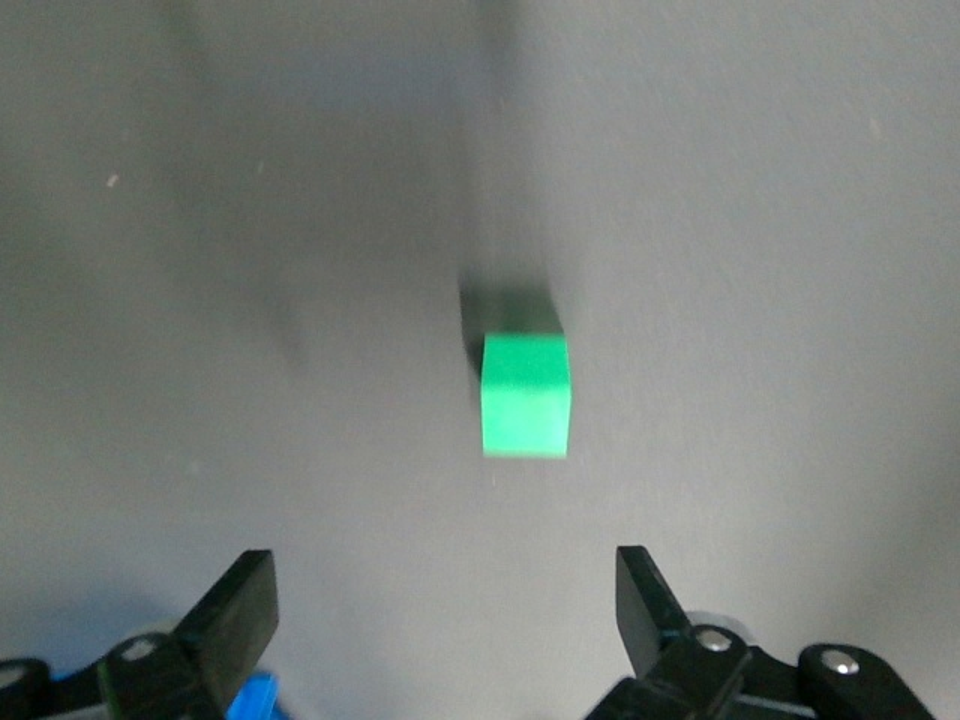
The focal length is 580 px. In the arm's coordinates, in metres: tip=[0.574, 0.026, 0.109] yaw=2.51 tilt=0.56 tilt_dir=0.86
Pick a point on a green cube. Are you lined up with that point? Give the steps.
Green cube: at (525, 375)
Where the gripper would land: (471, 355)
Error right in the picture ≈ 0.024 m
Error up in the picture ≈ 0.008 m (measured in the arm's xy plane; from this camera angle, the point appears below the landing spot)
Picture right, in the arm's axes = (cos(yaw), sin(yaw)) = (cos(2.51), sin(2.51)) = (-0.807, 0.590)
Picture up, in the arm's axes = (-sin(yaw), cos(yaw)) = (-0.590, -0.807)
Move = error right · picture right + error up · picture up = 0.024 · (-0.807, 0.590) + 0.008 · (-0.590, -0.807) = (-0.024, 0.008) m
New position = tip + move = (0.574, 0.026) + (-0.024, 0.008) = (0.550, 0.034) m
Distance to move = √((-0.024)² + 0.008²) = 0.025 m
Lined up (within 0.02 m)? 0.025 ≥ 0.02, so no
